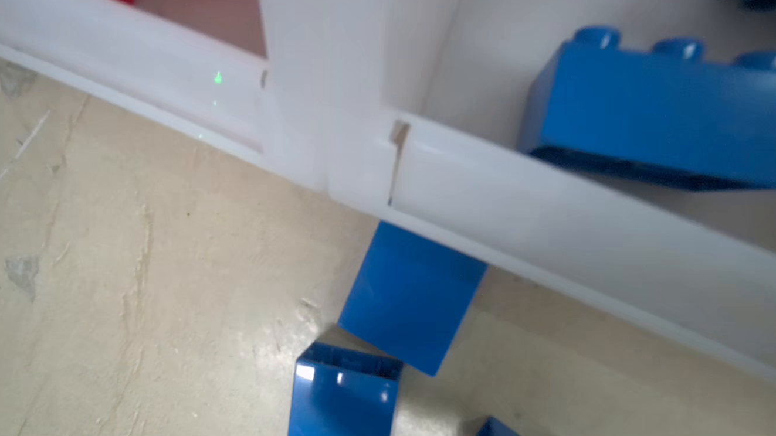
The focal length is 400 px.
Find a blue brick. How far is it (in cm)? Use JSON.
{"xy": [416, 281], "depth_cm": 11.5}
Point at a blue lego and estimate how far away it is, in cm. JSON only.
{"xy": [663, 118], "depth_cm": 8.0}
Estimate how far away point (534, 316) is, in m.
0.123
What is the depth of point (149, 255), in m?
0.146
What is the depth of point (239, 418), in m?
0.146
